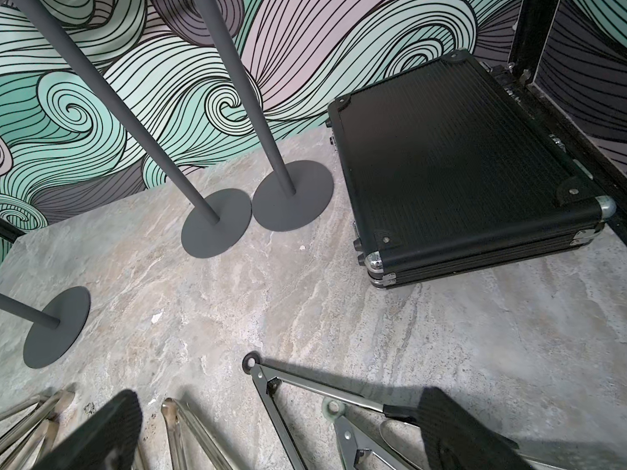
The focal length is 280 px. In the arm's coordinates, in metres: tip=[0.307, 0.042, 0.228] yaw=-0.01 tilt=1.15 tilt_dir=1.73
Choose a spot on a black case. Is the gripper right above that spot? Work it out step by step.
Black case: at (469, 194)
Where the gripper would land: (356, 450)
Error right in the picture ≈ 0.155 m
Error up in the picture ≈ 0.203 m
Picture right, in the arm's axes = (cos(yaw), sin(yaw)) = (cos(-0.01), sin(-0.01)) = (1.000, -0.010)
Picture up, in the arm's axes = (-sin(yaw), cos(yaw)) = (0.010, 1.000)
Move = error right * picture right + error up * picture up = 0.155 * (1.000, -0.010) + 0.203 * (0.010, 1.000) = (0.157, 0.201) m
New position = tip + move = (0.307, 0.042) + (0.157, 0.201) = (0.464, 0.243) m
Length of the move = sqrt(0.157^2 + 0.201^2) = 0.255 m
Lined up (within 0.02 m)? 0.255 >= 0.02, so no
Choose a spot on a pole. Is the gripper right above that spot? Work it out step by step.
Pole: at (45, 22)
Where the gripper would land: (356, 450)
Error right in the picture ≈ -0.204 m
Error up in the picture ≈ 0.299 m
Picture right, in the arm's axes = (cos(yaw), sin(yaw)) = (cos(-0.01), sin(-0.01)) = (1.000, -0.010)
Picture up, in the arm's axes = (-sin(yaw), cos(yaw)) = (0.010, 1.000)
Move = error right * picture right + error up * picture up = -0.204 * (1.000, -0.010) + 0.299 * (0.010, 1.000) = (-0.201, 0.301) m
New position = tip + move = (0.307, 0.042) + (-0.201, 0.301) = (0.106, 0.343) m
Length of the move = sqrt((-0.201)^2 + 0.301^2) = 0.362 m
Lined up (within 0.02 m)? 0.362 >= 0.02, so no
